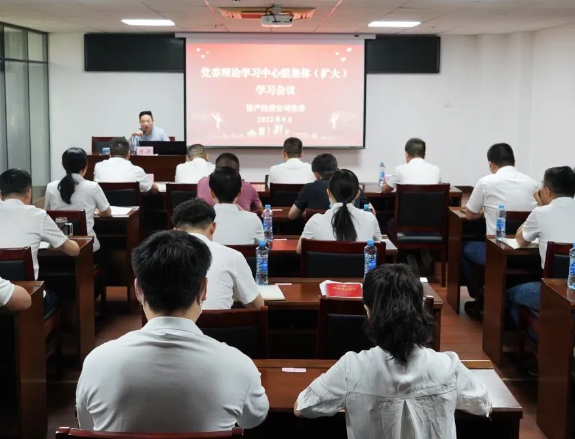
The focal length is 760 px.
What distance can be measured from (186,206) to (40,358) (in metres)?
1.09

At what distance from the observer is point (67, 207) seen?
566 cm

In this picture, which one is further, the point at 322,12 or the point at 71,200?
the point at 322,12

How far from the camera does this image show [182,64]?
11685 mm

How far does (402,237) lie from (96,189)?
106 inches

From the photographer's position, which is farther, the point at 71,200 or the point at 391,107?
the point at 391,107

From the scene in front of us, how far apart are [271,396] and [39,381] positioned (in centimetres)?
169

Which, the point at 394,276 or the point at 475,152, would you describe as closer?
the point at 394,276

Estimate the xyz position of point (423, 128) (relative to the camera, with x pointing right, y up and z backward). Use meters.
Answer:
(2.18, 1.45, -12.19)

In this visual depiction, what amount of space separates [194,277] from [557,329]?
7.41 feet

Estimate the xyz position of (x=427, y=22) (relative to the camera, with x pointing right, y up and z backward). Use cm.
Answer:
(177, 249, -970)

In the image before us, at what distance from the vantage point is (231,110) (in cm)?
1153

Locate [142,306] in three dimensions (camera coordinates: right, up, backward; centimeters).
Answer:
(-42, -25, -221)

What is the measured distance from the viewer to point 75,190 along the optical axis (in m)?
5.60

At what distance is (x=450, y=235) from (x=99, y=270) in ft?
9.43

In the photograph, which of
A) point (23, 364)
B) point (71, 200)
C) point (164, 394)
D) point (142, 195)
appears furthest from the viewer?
point (142, 195)

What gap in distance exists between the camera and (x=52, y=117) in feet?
39.4

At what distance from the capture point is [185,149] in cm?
873

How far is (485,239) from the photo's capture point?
5.46 meters

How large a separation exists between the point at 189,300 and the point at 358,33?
387 inches

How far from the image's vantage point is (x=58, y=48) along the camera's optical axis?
11832 millimetres

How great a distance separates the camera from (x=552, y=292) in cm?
367

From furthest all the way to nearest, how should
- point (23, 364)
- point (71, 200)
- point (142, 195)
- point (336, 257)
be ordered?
1. point (142, 195)
2. point (71, 200)
3. point (336, 257)
4. point (23, 364)
